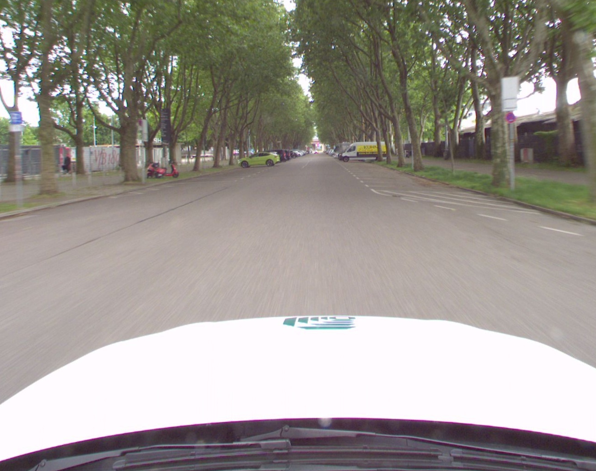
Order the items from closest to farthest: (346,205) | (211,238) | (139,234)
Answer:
(211,238) → (139,234) → (346,205)

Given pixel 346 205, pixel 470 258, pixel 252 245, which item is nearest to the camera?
pixel 470 258

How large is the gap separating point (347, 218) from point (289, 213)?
64.7 inches

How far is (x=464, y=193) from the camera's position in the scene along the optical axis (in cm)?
1730

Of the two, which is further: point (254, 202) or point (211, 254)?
point (254, 202)

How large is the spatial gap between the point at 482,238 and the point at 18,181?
89.3ft

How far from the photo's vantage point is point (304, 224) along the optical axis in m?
9.32

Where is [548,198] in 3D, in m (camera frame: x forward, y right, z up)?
(12.64, 7.25, 1.05)

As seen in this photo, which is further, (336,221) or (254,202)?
(254,202)

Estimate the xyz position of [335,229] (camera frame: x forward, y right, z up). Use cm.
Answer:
(873, 73, 13)

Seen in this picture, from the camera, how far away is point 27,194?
21.2 meters

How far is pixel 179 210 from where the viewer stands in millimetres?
12620

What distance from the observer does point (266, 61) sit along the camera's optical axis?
119 feet

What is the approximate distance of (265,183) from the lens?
74.4 feet

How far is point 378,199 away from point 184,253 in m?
8.40

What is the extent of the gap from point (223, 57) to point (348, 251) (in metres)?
32.3

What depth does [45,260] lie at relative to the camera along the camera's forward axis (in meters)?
7.21

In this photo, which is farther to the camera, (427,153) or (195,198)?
(427,153)

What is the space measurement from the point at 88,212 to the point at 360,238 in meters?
9.27

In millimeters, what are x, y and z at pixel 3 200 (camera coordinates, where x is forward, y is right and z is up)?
(18576, -11952, 1474)

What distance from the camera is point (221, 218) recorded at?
10583 millimetres

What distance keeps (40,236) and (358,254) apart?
6.83m

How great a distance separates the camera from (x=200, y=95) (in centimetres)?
5759
